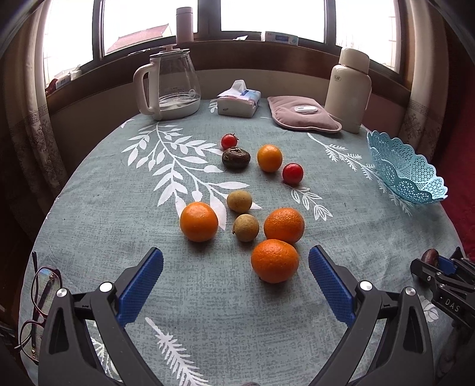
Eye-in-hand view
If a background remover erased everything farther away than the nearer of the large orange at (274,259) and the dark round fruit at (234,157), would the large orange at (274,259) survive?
yes
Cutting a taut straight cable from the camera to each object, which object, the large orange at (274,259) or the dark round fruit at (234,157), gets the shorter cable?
the large orange
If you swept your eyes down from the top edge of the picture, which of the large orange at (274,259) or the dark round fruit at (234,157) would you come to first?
the dark round fruit
